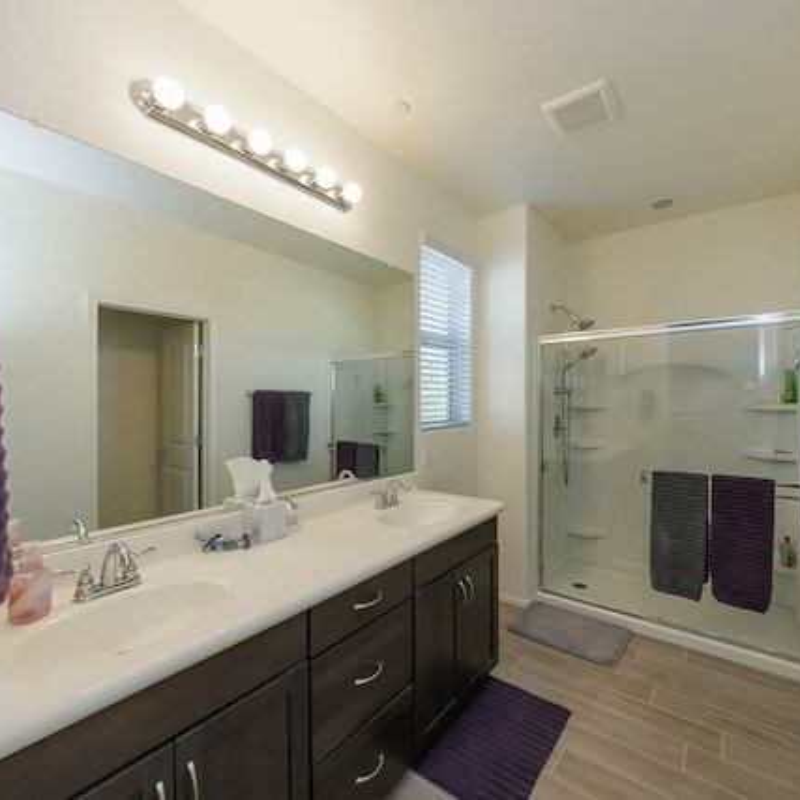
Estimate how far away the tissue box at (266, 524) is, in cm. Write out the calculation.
Opposite edges: (241, 521), (290, 521)
Real span ≈ 16.9 cm
Span in the image = 290 - 241 = 49 px
Focal length ≈ 420 px
Distance from the camera = focal length * real span / span in the image = 420 * 16.9 / 49 = 144.9 cm
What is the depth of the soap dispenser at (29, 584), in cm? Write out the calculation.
Opposite edges: (30, 544), (27, 624)
Real span ≈ 18.0 cm
Span in the image = sqrt((30 - 27)^2 + (624 - 544)^2) = 80 px
Distance from the camera = focal length * real span / span in the image = 420 * 18.0 / 80 = 94.5 cm
